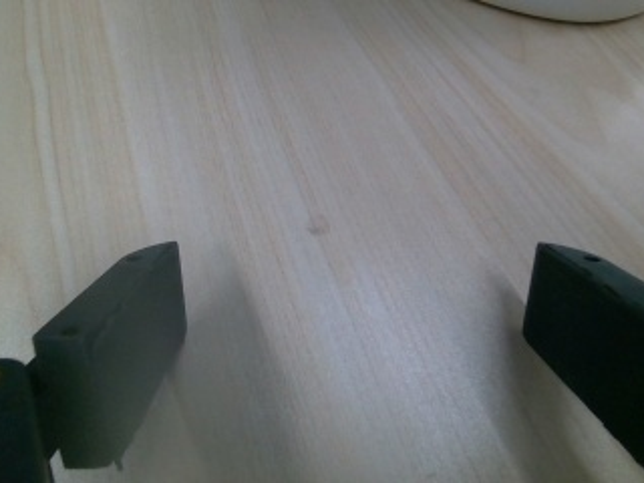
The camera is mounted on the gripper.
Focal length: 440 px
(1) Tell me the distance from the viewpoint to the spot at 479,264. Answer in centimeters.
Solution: Maybe 11.1cm.
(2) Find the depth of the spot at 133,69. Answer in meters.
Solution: I'd say 0.144m.
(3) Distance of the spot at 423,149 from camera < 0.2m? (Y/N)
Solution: Y.
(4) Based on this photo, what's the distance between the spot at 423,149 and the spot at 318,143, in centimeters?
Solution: Straight line: 3.1cm.
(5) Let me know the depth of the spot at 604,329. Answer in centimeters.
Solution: Somewhere near 7.0cm.
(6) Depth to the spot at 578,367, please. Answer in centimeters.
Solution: The camera is 7.6cm from the spot at 578,367.
